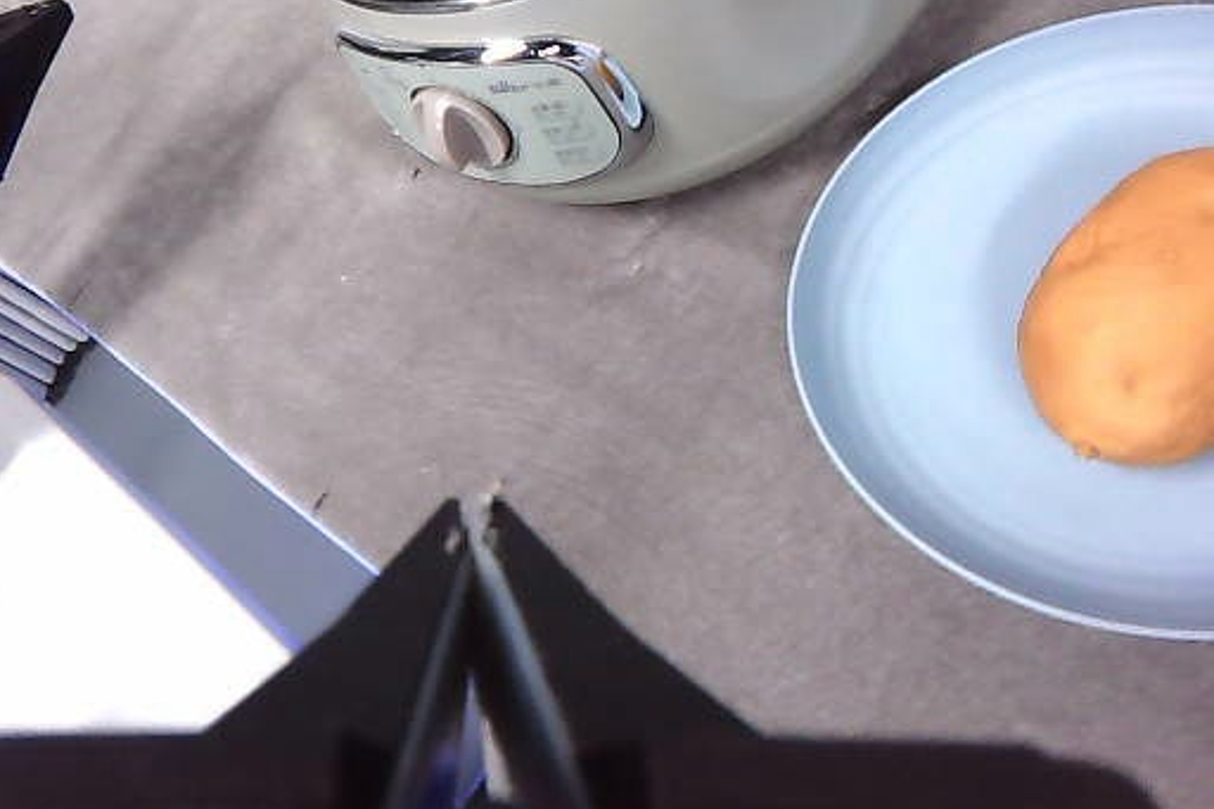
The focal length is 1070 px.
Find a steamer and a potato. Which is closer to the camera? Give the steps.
Steamer: at (646, 17), depth ~ 32.8 cm
Potato: at (1125, 345), depth ~ 27.8 cm
Comparison: 27.8 < 32.8
Answer: potato
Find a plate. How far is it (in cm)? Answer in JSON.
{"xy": [906, 371], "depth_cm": 34.9}
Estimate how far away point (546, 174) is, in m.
0.390
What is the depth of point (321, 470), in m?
0.448
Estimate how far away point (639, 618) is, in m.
0.359
